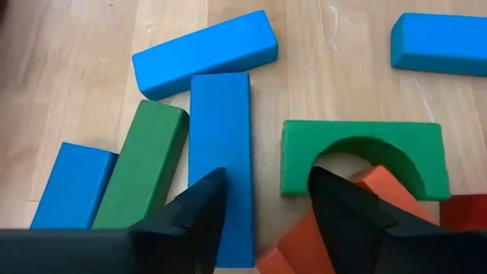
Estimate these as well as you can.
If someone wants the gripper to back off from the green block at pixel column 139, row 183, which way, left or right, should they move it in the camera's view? right
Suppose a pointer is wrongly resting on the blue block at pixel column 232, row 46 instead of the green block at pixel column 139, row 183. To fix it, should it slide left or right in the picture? left
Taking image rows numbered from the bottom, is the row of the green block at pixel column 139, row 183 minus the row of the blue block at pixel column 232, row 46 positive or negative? negative
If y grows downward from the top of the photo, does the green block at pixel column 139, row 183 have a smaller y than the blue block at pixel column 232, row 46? no
